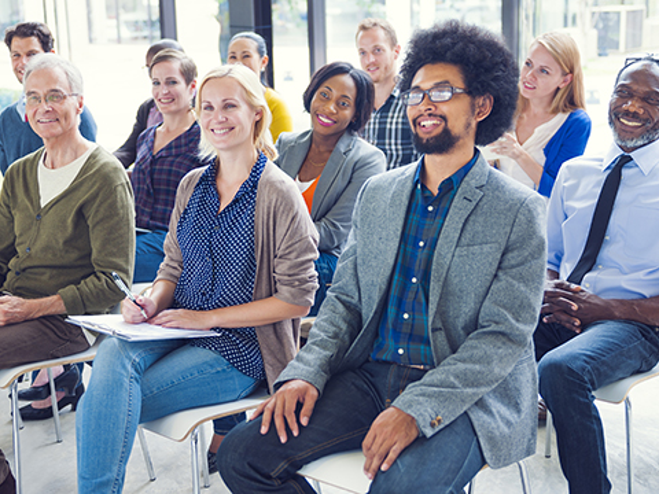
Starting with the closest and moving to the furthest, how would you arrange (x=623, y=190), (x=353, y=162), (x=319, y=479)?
(x=319, y=479), (x=623, y=190), (x=353, y=162)

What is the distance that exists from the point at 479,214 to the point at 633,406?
183 cm

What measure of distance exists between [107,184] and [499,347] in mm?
1303

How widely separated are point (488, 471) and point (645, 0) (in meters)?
2.78

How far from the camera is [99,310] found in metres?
2.22

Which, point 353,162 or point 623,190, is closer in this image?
point 623,190

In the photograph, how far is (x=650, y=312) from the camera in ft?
6.80

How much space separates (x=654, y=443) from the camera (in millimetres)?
2722

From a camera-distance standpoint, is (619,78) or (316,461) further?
(619,78)

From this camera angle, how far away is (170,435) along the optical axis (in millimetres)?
1751

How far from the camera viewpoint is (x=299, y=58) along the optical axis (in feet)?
16.4

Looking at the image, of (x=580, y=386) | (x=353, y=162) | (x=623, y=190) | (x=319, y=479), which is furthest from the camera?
(x=353, y=162)

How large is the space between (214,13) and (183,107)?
7.33 feet

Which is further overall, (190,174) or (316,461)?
(190,174)

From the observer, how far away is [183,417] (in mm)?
1766

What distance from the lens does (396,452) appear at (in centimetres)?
146

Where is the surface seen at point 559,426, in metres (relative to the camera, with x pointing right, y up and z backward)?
(0.57, -0.45, -1.86)

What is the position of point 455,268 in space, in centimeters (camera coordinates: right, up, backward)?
(27, -5, -161)

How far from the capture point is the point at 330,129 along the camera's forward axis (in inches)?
110

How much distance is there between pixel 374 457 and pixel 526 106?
2118mm

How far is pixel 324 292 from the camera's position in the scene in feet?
8.59

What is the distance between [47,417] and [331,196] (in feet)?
4.98

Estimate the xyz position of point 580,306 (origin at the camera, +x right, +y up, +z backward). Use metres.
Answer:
(0.71, -0.17, -2.11)
